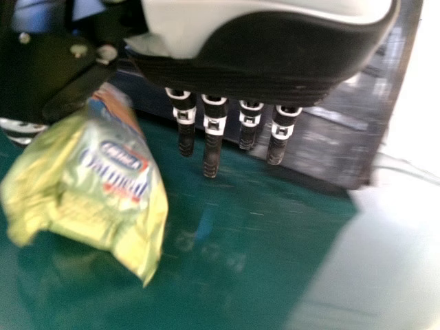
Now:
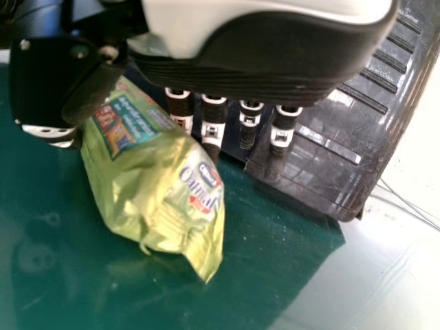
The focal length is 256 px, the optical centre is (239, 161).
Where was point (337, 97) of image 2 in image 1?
hidden
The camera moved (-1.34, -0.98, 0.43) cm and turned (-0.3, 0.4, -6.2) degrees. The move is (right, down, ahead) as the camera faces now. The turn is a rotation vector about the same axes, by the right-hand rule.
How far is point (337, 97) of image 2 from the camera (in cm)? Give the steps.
Same point in image 1: hidden, so can't triangulate
Depth by eye ≈ 18.4 cm
